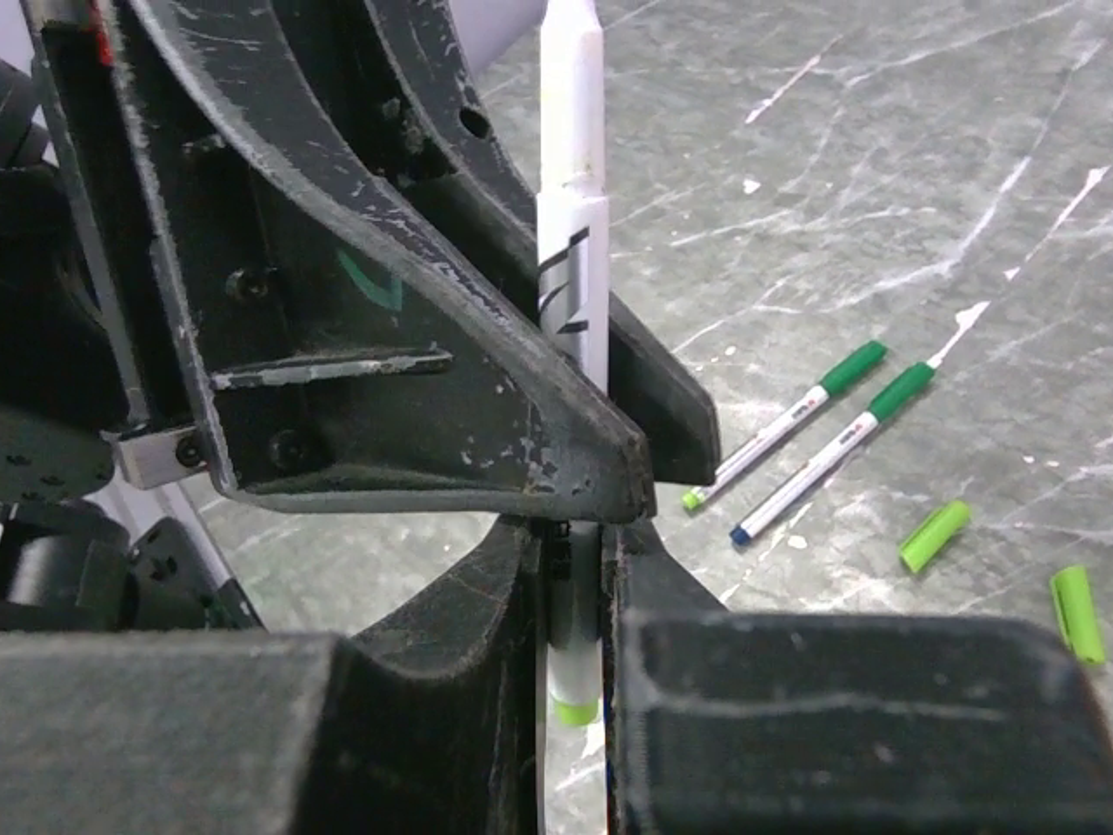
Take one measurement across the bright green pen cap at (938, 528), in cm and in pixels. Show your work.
Actual span ≈ 4.2 cm
Edge pixels: (904, 563), (964, 503)
Apparent span = √((964 - 904)² + (563 - 503)²) = 85 px
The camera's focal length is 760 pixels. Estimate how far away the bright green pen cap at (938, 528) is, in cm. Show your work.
Distance = focal length × actual span / apparent span = 760 × 4.2 / 85 = 37.6 cm
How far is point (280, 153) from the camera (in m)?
0.112
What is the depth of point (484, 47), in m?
0.708
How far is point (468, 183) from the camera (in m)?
0.133
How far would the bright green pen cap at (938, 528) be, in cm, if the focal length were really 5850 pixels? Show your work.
Distance = focal length × actual span / apparent span = 5850 × 4.2 / 85 = 289.1 cm
